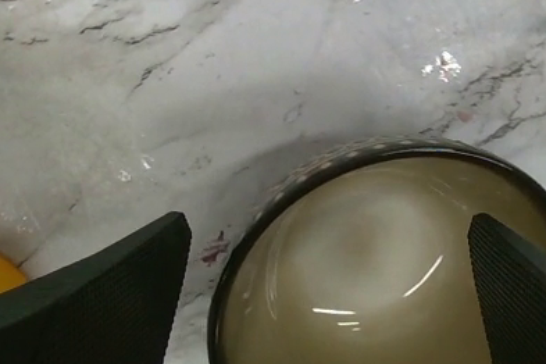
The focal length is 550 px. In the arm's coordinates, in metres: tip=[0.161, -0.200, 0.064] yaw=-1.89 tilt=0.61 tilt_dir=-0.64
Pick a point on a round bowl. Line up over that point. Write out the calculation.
Round bowl: at (389, 303)
Going straight down, the gripper lands at: (303, 166)
Error right in the image ≈ 0.033 m
Error up in the image ≈ -0.059 m
Image right, in the arm's axes = (cos(yaw), sin(yaw)) = (cos(-1.89), sin(-1.89)) = (-0.314, -0.949)
Image up, in the arm's axes = (-sin(yaw), cos(yaw)) = (0.949, -0.314)
Move = error right × image right + error up × image up = 0.033 × (-0.314, -0.949) + (-0.059) × (0.949, -0.314) = (-0.066, -0.013) m
Goal = tip + move = (0.161, -0.200) + (-0.066, -0.013) = (0.095, -0.213) m
Distance to move = √((-0.066)² + (-0.013)²) = 0.067 m
Lined up before moving (within 0.02 m)? 0.067 ≥ 0.02, so no
